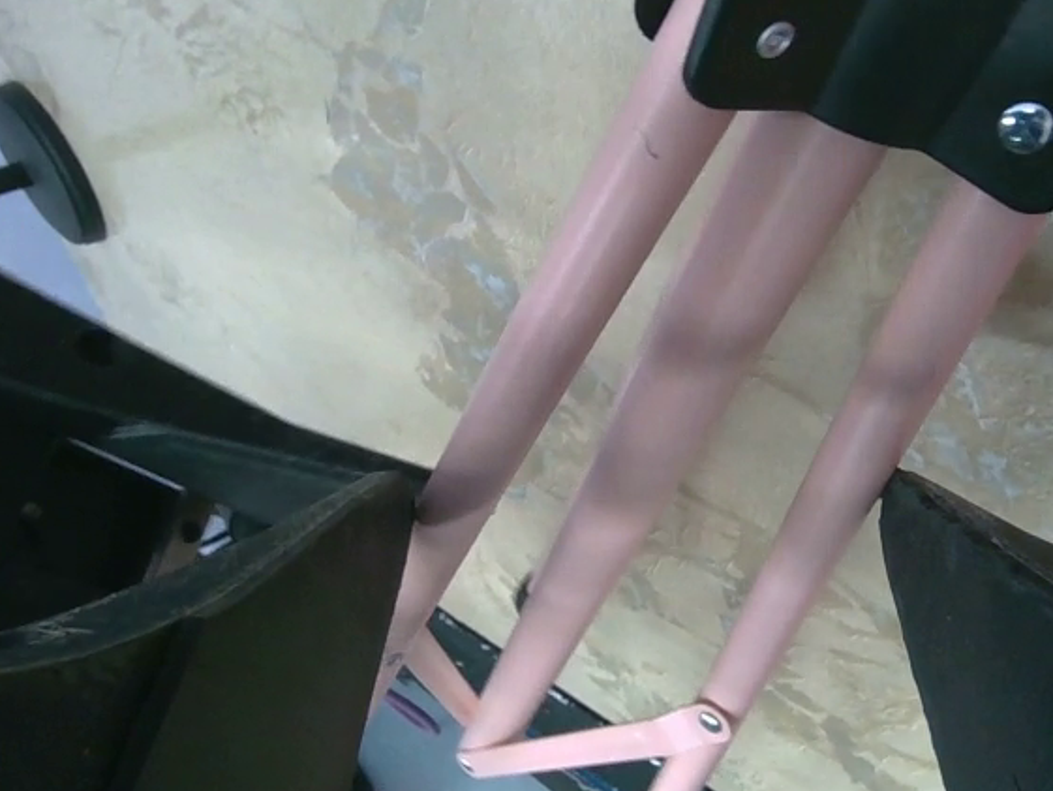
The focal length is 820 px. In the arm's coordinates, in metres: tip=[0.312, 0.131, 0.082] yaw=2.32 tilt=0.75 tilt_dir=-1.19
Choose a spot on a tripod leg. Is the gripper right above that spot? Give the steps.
Tripod leg: at (800, 173)
Spot straight below the gripper: (637, 534)
Gap right in the image ≈ 0.019 m
Gap up in the image ≈ 0.067 m
Image right, in the arm's axes = (cos(yaw), sin(yaw)) = (cos(2.32), sin(2.32)) = (-0.681, 0.732)
Image up, in the arm's axes = (-sin(yaw), cos(yaw)) = (-0.732, -0.681)
Move = gap right × image right + gap up × image up = 0.019 × (-0.681, 0.732) + 0.067 × (-0.732, -0.681) = (-0.062, -0.032) m
Target = tip + move = (0.312, 0.131) + (-0.062, -0.032) = (0.250, 0.099) m
Distance to move = √((-0.062)² + (-0.032)²) = 0.070 m
Lined up (within 0.02 m)? 0.070 ≥ 0.02, so no
